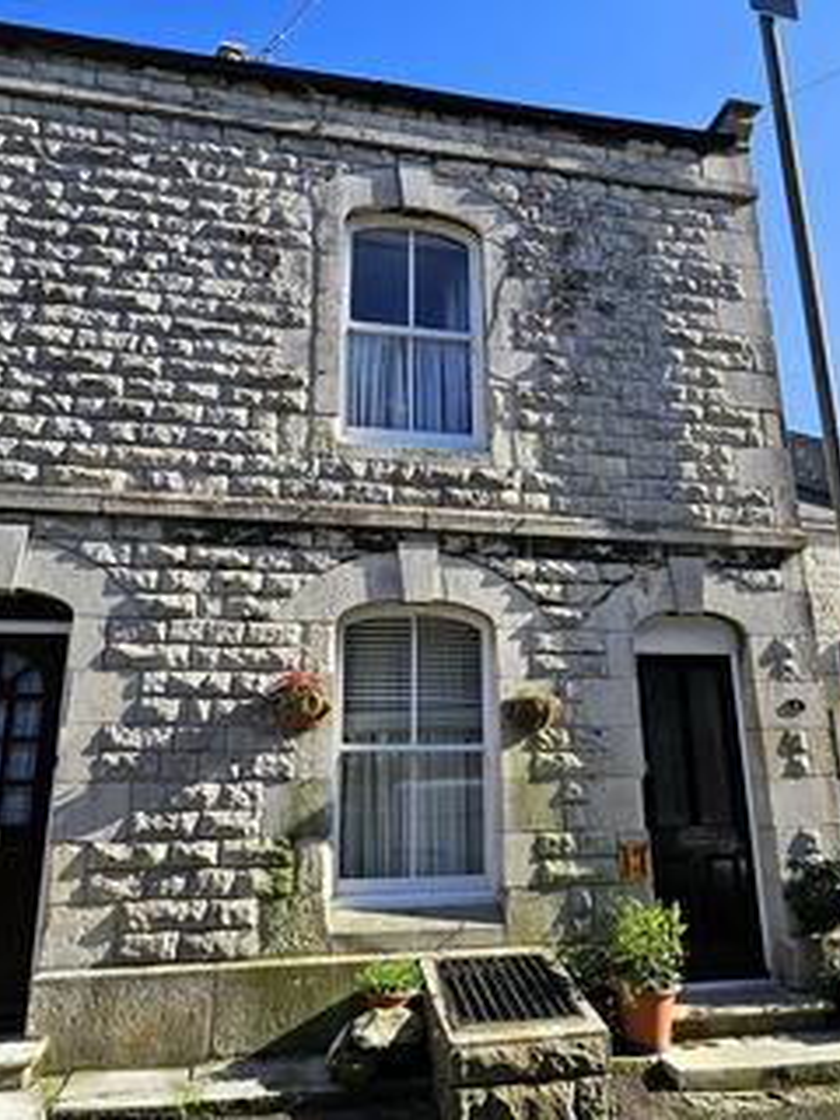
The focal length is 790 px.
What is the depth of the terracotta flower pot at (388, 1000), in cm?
489.1
